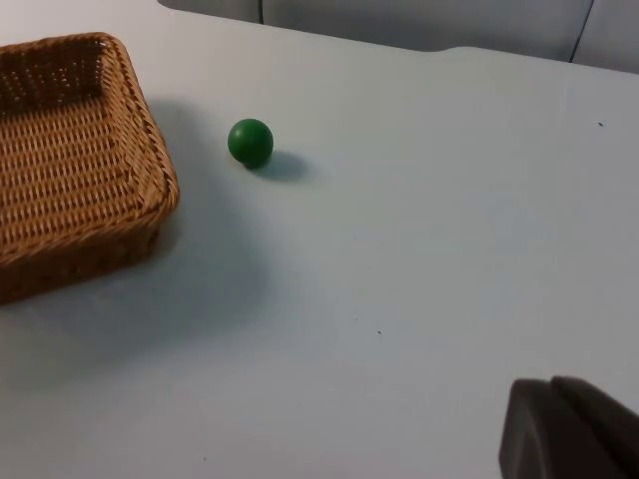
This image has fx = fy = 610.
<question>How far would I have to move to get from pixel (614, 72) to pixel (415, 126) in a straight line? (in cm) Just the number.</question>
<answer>26.4</answer>
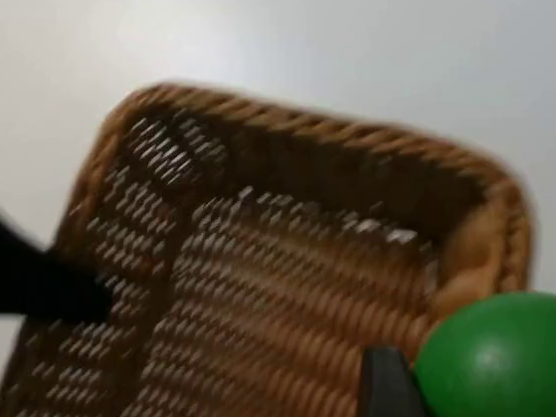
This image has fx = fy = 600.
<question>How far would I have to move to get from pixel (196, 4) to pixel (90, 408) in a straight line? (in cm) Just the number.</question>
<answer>31.5</answer>
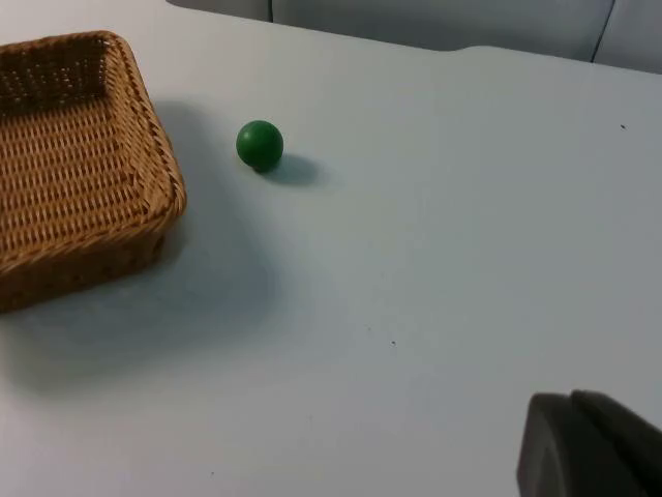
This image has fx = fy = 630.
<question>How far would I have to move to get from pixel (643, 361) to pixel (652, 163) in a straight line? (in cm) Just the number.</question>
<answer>23.8</answer>
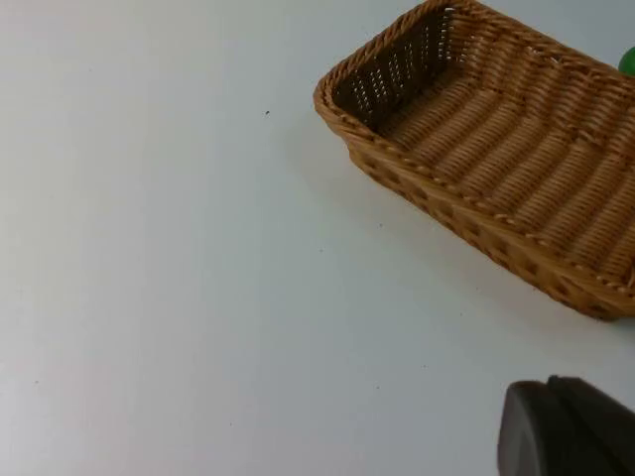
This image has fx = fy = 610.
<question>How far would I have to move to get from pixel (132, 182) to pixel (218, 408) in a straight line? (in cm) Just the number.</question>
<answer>20.4</answer>
